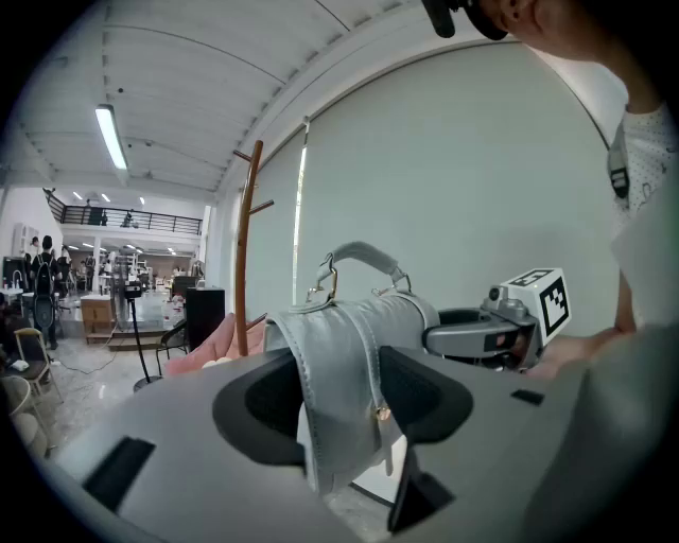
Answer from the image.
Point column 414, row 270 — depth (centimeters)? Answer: approx. 51.3 centimeters
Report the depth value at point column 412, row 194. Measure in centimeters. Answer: approx. 51.1 centimeters
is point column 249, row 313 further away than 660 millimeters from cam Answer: yes
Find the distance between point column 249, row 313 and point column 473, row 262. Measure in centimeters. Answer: approx. 186.4 centimeters
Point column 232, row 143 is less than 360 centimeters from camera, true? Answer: yes
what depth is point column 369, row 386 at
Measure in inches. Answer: approx. 3.6 inches
